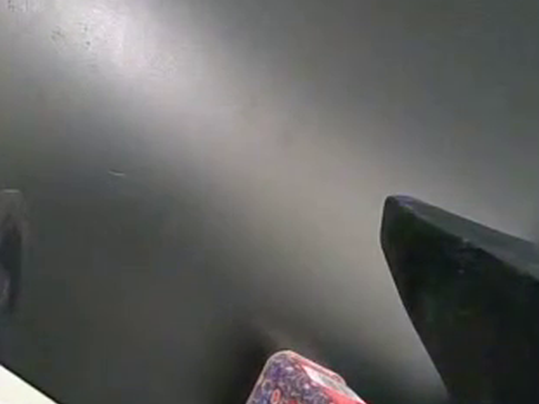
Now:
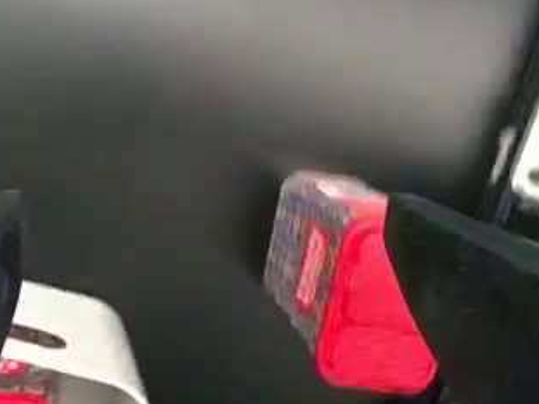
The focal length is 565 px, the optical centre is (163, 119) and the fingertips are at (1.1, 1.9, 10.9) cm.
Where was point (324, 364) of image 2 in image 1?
out of view
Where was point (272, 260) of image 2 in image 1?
out of view
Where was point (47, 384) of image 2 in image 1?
out of view
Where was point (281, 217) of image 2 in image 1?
[261, 386]
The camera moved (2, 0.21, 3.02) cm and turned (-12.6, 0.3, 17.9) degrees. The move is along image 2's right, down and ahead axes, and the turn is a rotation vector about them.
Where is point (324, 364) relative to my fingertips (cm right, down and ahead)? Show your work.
Match in image 1: out of view, so can't triangulate
Depth: about 21.2 cm
Right of the camera = (x - centre x) * depth / focal length = (324 - 163) * 21.2 / 565 = 6.0 cm
Down from the camera = (y - centre y) * depth / focal length = (364 - 119) * 21.2 / 565 = 9.2 cm
Offset = (right, down, depth) - fingertips = (6.0, 9.2, 21.2) - (1.1, 1.9, 10.9) = (4.9, 7.3, 10.3) cm
Between the fingers? no
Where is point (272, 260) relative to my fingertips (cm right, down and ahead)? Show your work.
Match in image 1: out of view, so can't triangulate
Depth: about 28.3 cm
Right of the camera = (x - centre x) * depth / focal length = (272 - 163) * 28.3 / 565 = 5.5 cm
Down from the camera = (y - centre y) * depth / focal length = (260 - 119) * 28.3 / 565 = 7.1 cm
Offset = (right, down, depth) - fingertips = (5.5, 7.1, 28.3) - (1.1, 1.9, 10.9) = (4.4, 5.2, 17.4) cm
Between the fingers? no
